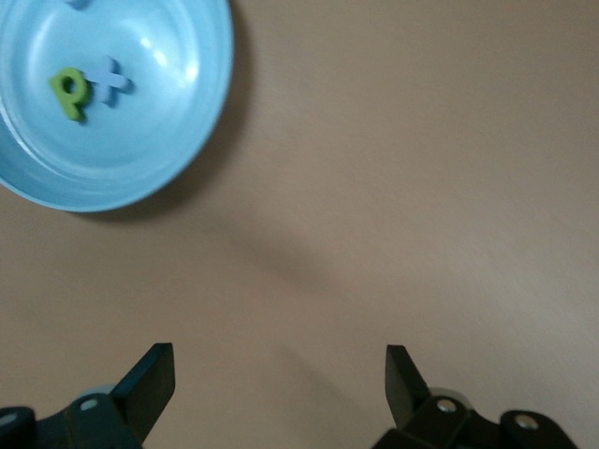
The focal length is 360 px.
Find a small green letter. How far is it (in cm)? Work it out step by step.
Location: (71, 89)
Opposite edges: (59, 101), (89, 85)
Size in pixels = √((89 − 59)² + (101 − 85)²) = 34 px
Actual size ≈ 2.3 cm
Distance from the camera = focal length × actual size / size in pixels = 360 × 2.3 / 34 = 24.4 cm
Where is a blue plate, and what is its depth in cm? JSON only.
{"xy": [100, 163], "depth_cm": 24.7}
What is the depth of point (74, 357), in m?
0.269
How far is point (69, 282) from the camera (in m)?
0.265
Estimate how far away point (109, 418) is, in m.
0.097
